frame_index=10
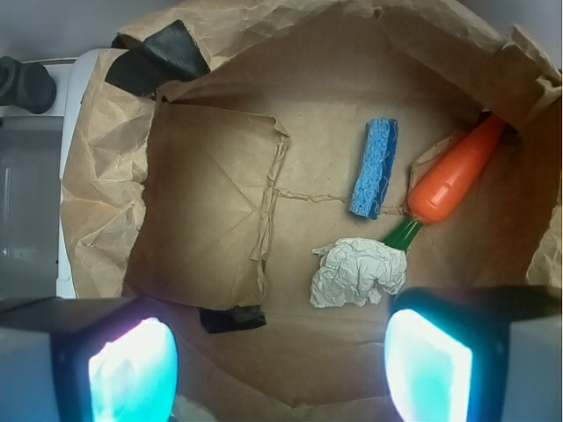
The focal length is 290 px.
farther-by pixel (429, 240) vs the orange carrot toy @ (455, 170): 2.9 cm
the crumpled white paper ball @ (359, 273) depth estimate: 18.0 cm
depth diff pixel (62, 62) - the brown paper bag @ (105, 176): 12.1 cm
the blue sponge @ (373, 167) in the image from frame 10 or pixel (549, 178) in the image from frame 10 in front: pixel (549, 178) in the image from frame 10
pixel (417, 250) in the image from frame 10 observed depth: 21.7 cm
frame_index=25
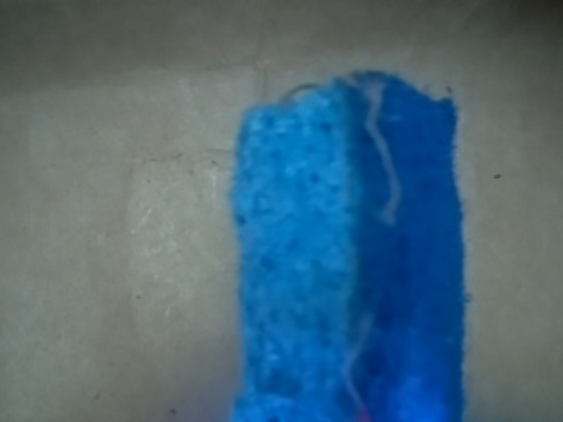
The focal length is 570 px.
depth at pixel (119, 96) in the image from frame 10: 10.7 cm
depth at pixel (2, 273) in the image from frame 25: 7.8 cm
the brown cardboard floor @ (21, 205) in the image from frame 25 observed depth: 8.0 cm
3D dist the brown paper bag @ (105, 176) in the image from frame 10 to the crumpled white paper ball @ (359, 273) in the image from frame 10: 14.9 cm
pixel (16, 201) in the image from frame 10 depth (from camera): 30.8 cm
